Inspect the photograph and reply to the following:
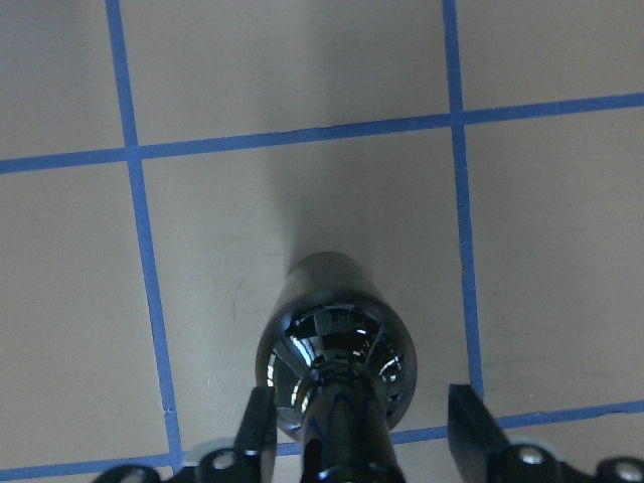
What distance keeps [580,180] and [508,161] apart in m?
0.057

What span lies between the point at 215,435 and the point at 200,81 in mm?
271

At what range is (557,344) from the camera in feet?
1.200

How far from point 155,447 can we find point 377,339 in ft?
0.860

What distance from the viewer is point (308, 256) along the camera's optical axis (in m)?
0.353

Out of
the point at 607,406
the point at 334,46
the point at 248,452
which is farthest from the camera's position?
the point at 607,406

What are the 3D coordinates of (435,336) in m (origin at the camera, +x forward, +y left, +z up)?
(0.363, -0.085, -0.075)

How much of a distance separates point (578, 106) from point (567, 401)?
9.08 inches

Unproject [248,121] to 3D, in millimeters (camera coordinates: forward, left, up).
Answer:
(342, 58, 88)

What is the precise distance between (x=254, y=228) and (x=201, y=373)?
12.1 cm

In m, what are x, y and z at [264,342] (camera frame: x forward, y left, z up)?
(0.203, 0.027, -0.045)

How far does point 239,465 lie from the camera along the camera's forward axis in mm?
108

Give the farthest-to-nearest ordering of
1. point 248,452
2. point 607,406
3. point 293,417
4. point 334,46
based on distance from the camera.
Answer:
point 607,406 > point 334,46 > point 293,417 > point 248,452

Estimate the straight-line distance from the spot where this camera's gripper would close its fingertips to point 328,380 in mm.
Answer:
15

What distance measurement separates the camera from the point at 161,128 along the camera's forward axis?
341 millimetres

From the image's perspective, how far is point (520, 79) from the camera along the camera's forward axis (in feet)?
1.125

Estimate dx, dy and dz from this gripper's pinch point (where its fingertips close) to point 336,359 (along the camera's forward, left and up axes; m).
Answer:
(0.024, 0.008, 0.011)

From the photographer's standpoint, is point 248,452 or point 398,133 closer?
point 248,452

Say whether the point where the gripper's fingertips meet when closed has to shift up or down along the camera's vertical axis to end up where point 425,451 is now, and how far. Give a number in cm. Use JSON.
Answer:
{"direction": "down", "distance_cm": 11.0}

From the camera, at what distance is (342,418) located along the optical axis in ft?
0.458

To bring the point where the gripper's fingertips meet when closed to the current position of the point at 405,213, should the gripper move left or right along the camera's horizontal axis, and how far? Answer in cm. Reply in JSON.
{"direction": "right", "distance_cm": 4.8}

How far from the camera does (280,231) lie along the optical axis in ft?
1.153

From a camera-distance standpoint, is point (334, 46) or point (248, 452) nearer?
point (248, 452)

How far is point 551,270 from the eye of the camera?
0.359 m

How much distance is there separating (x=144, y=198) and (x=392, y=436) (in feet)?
0.877

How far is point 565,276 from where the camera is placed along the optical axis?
0.360m
